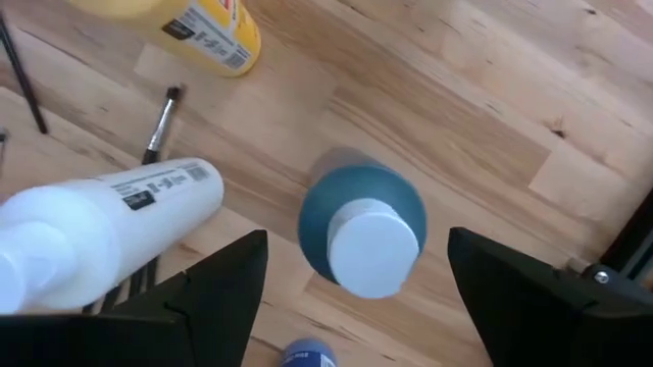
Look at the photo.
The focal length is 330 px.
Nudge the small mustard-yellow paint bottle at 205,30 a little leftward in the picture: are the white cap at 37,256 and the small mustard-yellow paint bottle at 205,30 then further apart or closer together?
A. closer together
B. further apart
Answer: A. closer together
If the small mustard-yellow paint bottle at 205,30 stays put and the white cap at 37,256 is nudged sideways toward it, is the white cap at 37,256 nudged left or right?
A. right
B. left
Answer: A. right
